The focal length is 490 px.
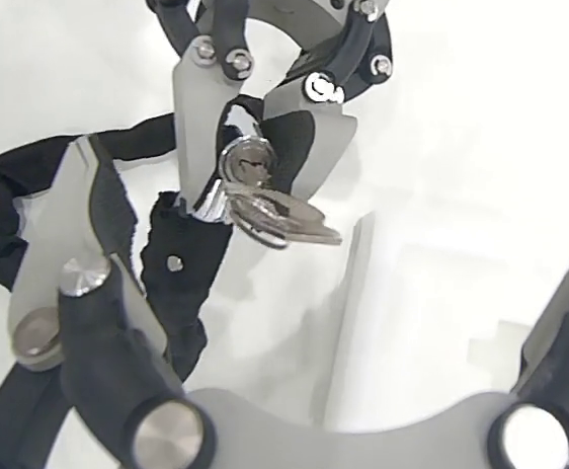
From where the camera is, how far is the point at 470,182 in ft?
1.085

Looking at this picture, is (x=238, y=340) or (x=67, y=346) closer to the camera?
(x=67, y=346)

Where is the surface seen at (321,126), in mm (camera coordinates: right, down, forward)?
(10, -36, 162)

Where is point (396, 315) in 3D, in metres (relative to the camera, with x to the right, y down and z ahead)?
(0.061, 0.046, 0.287)

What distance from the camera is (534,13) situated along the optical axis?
344 millimetres

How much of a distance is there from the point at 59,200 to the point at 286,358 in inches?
9.03

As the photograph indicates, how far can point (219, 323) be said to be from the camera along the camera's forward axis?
31.9cm

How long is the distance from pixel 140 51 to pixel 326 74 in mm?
220

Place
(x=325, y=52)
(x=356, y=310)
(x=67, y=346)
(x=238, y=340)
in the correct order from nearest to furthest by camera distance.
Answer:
(x=67, y=346)
(x=325, y=52)
(x=356, y=310)
(x=238, y=340)

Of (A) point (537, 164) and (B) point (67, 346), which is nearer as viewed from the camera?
(B) point (67, 346)

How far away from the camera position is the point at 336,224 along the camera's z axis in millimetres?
326

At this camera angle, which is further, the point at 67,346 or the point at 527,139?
the point at 527,139

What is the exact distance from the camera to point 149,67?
0.331 m

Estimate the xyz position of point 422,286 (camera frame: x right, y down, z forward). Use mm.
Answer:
(77, 31, 288)

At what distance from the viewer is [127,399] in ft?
0.254

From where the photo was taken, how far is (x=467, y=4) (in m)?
0.343

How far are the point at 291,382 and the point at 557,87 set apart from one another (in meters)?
0.284

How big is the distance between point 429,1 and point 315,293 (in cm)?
23.3

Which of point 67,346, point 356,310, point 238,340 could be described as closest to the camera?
point 67,346

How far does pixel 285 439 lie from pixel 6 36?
1.174 feet

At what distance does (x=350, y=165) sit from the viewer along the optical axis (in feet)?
1.080

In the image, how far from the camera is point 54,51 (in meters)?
0.330
